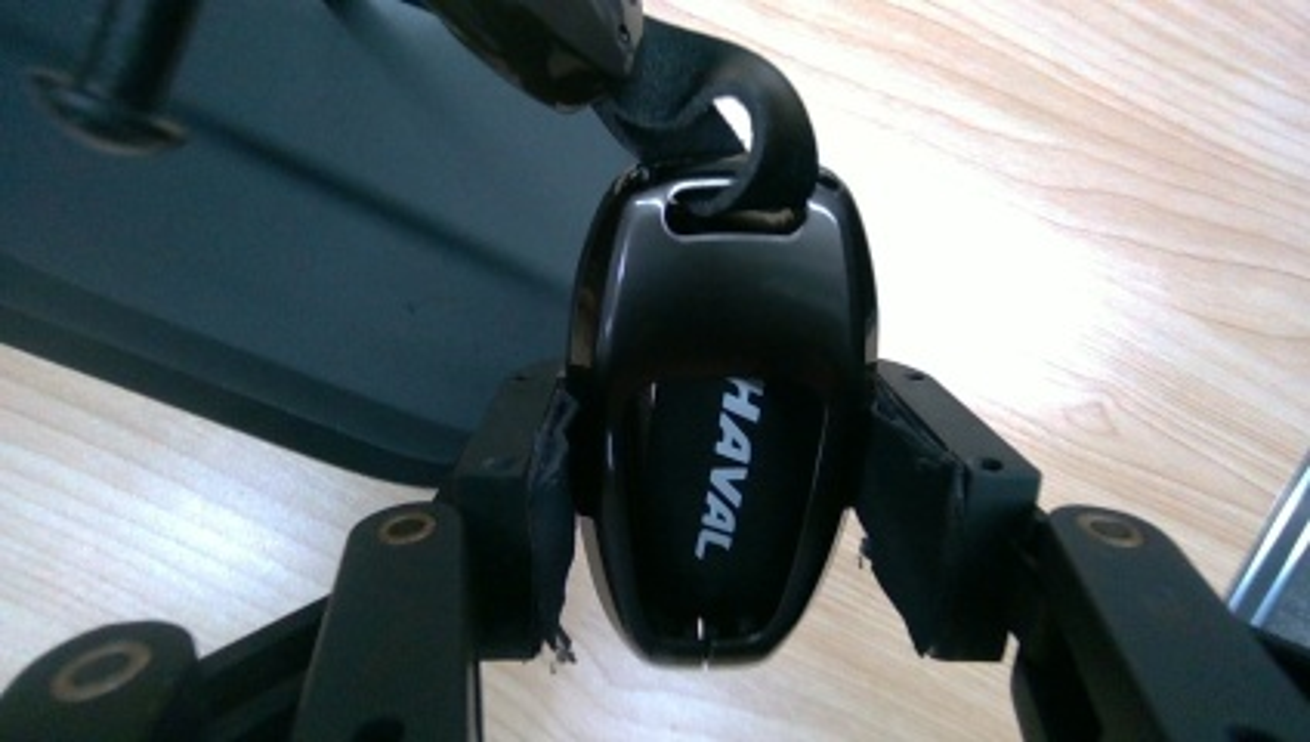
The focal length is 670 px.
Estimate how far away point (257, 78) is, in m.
0.222
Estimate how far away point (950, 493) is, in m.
0.074
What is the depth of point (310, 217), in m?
0.226
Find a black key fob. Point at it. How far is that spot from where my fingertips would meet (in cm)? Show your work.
Where the fingertips would meet: at (706, 422), depth ~ 11.2 cm
Black key fob: at (724, 304), depth ~ 9.0 cm
Ahead = object depth - fingertip depth = 9.0 - 11.2 = -2.2 cm
Right of the fingertips ~ 0.1 cm
Down from the fingertips ~ -1.7 cm
Total distance = sqrt(ahead**2 + right**2 + down**2) = sqrt((-2.2)**2 + 0.1**2 + (-1.7)**2) = 2.8 cm
